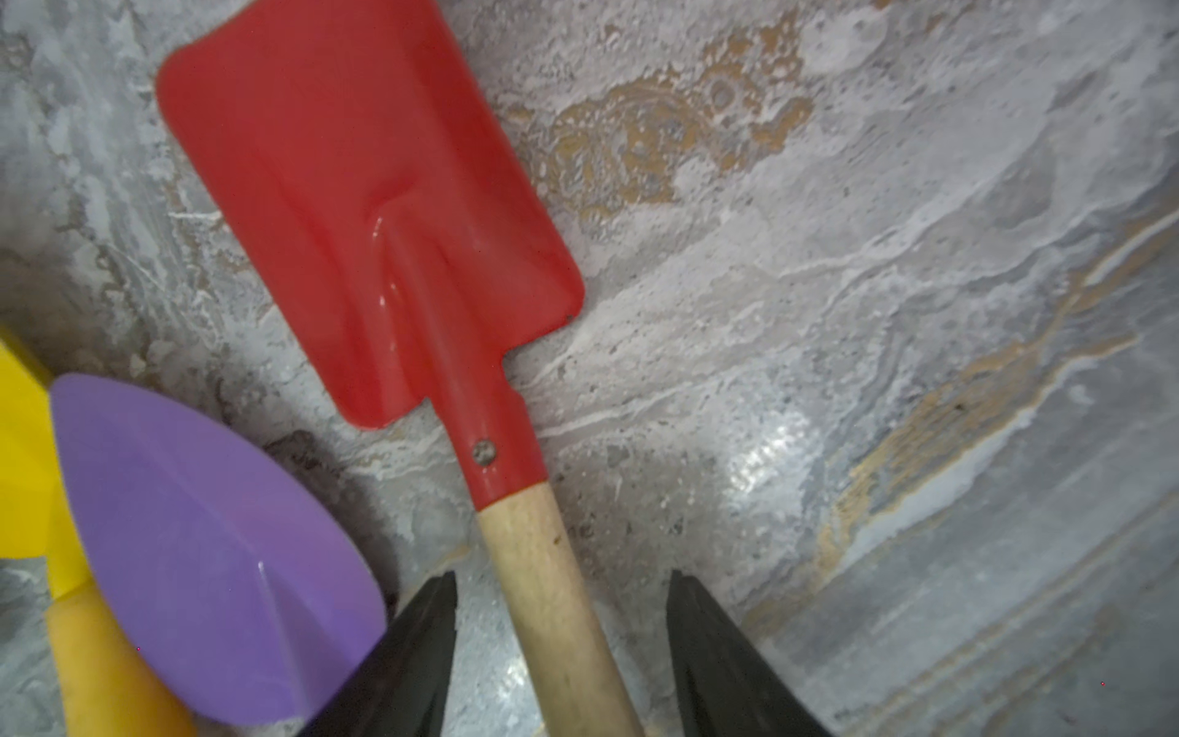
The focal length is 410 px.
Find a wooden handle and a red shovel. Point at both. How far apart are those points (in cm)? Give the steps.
Wooden handle: at (583, 699), depth ~ 7.8 cm
Red shovel: at (333, 124), depth ~ 9.2 cm
Offset in the image plane ~ 12.2 cm
Depth offset = 9.2 - 7.8 = 1.4 cm
Total distance = sqrt(offset in the image plane**2 + depth offset**2) = sqrt(12.2**2 + 1.4**2) = 12.3 cm
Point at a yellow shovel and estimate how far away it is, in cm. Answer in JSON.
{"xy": [116, 699], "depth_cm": 11.1}
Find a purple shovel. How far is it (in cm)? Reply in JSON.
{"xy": [231, 574], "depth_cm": 11.2}
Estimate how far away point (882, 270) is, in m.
0.091
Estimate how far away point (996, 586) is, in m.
0.092
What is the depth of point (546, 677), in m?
0.080
